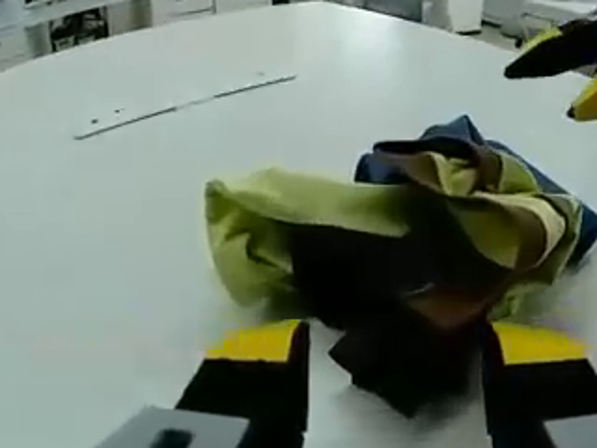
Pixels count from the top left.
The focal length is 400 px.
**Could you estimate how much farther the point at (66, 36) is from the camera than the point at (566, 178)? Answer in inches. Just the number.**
133

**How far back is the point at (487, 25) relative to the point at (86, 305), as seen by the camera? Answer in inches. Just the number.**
158

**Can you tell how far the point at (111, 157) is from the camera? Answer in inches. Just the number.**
14

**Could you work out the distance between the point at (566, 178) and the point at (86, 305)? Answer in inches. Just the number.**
15

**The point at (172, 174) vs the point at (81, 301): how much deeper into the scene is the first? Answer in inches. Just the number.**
4

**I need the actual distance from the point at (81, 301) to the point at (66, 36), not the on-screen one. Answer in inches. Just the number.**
190

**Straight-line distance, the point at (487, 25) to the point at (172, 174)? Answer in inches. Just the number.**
208

